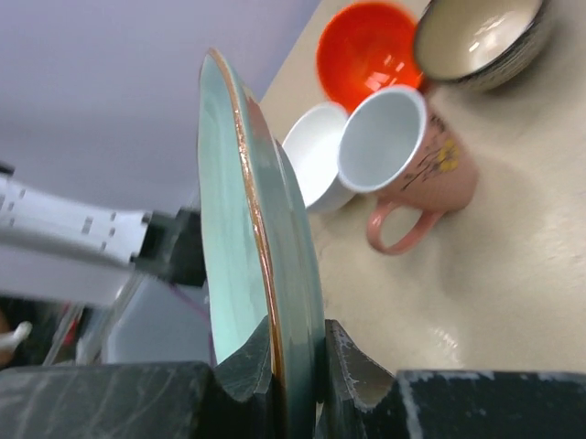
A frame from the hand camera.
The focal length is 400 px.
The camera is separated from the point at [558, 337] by 25 cm.
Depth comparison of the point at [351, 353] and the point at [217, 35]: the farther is the point at [217, 35].
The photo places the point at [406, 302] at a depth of 35 cm.
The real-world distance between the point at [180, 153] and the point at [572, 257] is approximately 64 cm.
